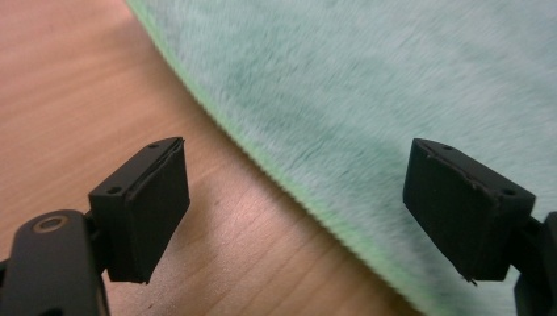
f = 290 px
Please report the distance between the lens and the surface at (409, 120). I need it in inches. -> 4.6in.
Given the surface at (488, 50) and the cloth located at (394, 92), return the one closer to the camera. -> The cloth located at (394, 92).
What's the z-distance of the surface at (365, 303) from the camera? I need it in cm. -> 9.6cm.
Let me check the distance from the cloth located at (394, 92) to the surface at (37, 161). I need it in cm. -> 15.3cm.
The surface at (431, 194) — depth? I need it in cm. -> 8.3cm.
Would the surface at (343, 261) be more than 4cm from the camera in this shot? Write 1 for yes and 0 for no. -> 1
